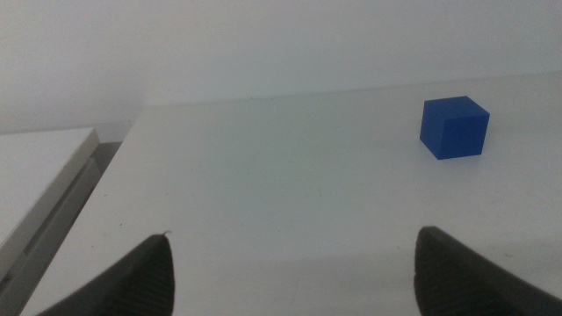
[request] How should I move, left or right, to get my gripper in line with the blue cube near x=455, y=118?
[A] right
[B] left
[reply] [A]
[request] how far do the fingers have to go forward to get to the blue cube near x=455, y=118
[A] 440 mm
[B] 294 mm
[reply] [B]
